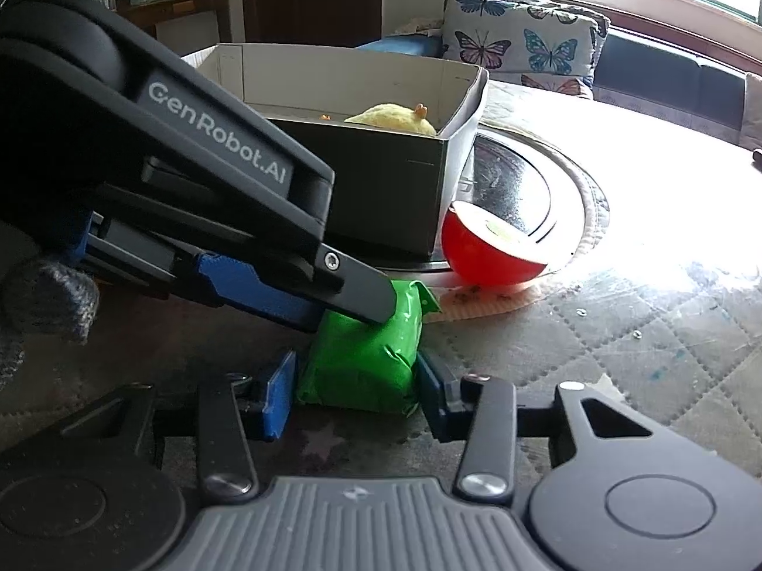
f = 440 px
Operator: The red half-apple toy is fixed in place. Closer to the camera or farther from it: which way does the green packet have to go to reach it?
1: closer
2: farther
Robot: 2: farther
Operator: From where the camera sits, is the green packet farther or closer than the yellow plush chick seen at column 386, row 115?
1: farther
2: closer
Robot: 2: closer
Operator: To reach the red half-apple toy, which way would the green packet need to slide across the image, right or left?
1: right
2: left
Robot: 1: right
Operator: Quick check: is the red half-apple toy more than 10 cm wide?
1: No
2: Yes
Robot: 1: No
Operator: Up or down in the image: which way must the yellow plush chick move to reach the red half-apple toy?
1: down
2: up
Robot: 1: down
